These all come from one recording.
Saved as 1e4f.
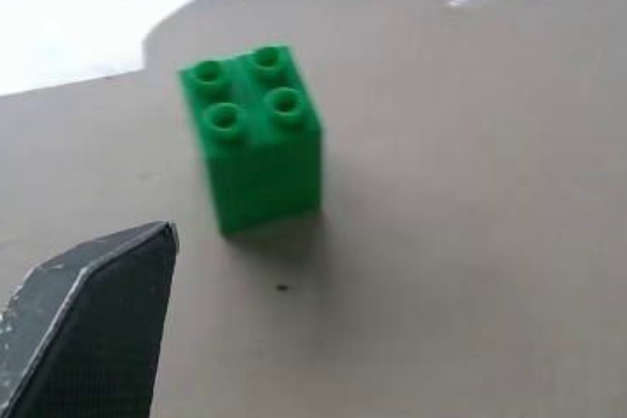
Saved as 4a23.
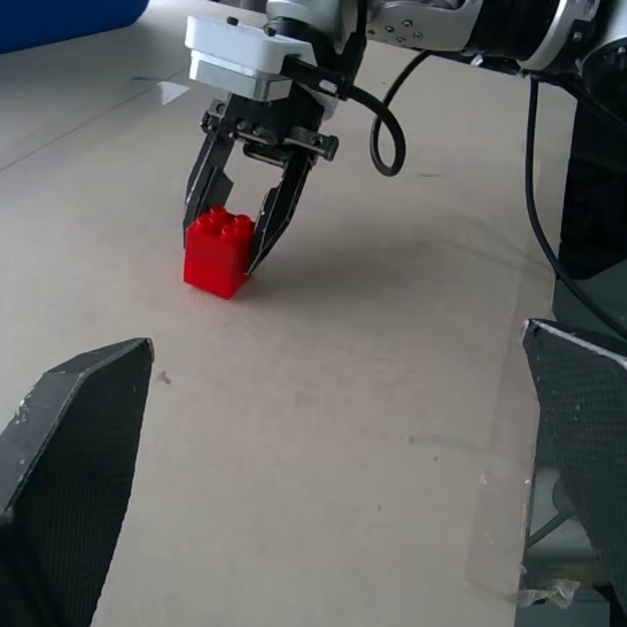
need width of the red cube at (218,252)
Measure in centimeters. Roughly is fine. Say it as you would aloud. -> three centimetres
